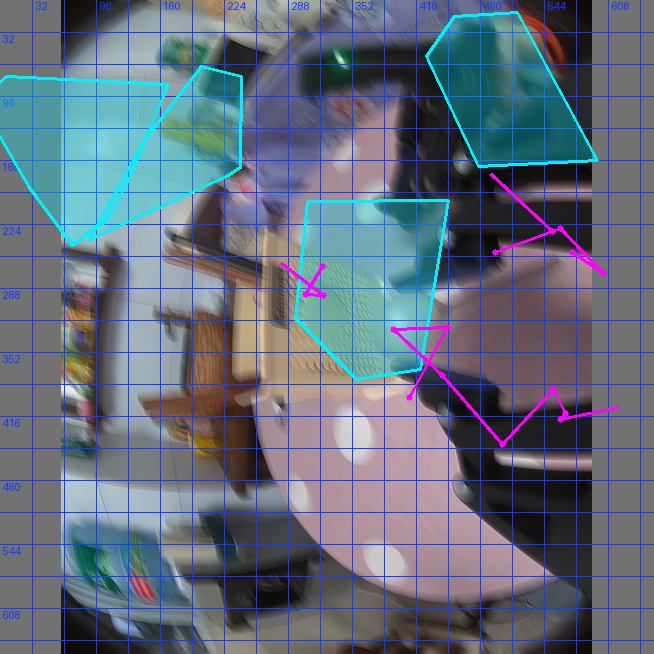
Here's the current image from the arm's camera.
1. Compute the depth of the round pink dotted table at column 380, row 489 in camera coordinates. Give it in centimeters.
Seen from the camera, the round pink dotted table at column 380, row 489 lies at a depth of 24.2 cm.
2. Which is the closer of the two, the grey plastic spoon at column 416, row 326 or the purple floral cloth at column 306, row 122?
Of the grey plastic spoon at column 416, row 326 and the purple floral cloth at column 306, row 122, nearest the camera position is the grey plastic spoon.
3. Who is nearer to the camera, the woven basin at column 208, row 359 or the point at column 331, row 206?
For the woven basin at column 208, row 359 versus the point at column 331, row 206, closer to the camera is the point at column 331, row 206.
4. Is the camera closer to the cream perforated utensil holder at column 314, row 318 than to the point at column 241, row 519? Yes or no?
yes
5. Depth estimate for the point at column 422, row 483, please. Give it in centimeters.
The point at column 422, row 483 appears at a camera distance of 20.5 cm.
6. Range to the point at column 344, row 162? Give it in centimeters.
In camera coordinates, the point at column 344, row 162 has a depth of 41.5 cm.
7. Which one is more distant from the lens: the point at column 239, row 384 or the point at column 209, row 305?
Depth comparison of the point at column 239, row 384 and the point at column 209, row 305: the farther is the point at column 209, row 305.
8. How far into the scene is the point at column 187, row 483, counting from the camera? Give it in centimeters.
The camera sees the point at column 187, row 483 at a depth of 59.7 cm.
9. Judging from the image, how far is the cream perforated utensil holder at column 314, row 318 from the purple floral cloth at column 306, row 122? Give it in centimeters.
The distance separating the cream perforated utensil holder at column 314, row 318 and the purple floral cloth at column 306, row 122 is roughly 83.1 cm.
